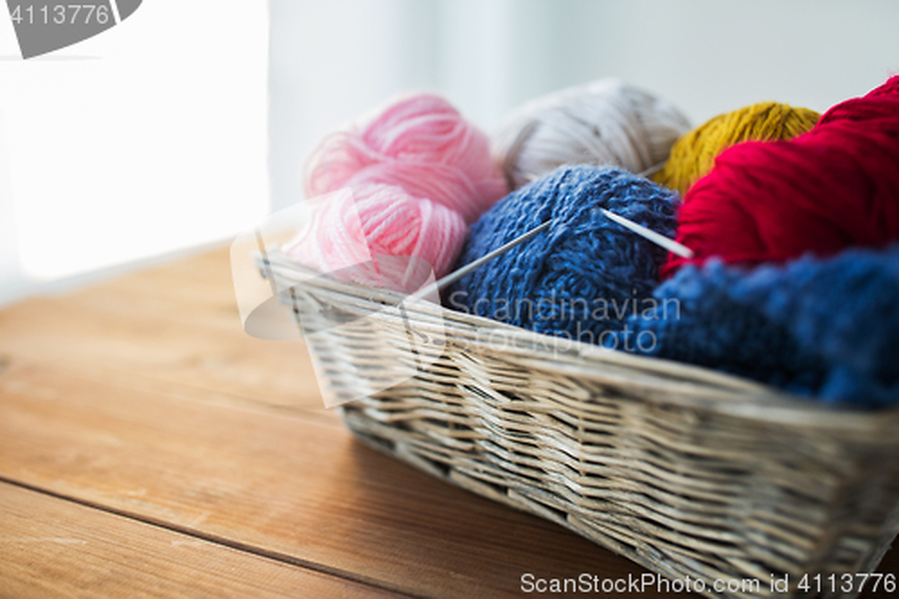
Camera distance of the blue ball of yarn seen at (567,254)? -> 35.2 cm
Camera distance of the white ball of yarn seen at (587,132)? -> 46.9 cm
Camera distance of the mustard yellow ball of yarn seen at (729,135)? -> 40.9 cm
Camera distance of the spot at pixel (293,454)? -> 42.9 cm
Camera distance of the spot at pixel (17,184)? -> 64.5 cm
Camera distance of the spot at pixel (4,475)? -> 41.0 cm
